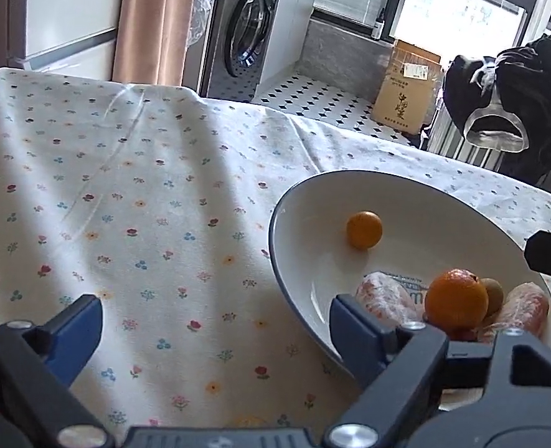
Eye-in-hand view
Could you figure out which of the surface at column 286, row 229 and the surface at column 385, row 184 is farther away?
the surface at column 385, row 184
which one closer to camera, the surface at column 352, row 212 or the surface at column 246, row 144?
the surface at column 352, row 212
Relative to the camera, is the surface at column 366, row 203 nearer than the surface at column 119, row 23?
yes
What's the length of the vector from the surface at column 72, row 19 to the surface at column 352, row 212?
0.865 meters
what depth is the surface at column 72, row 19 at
0.882 meters
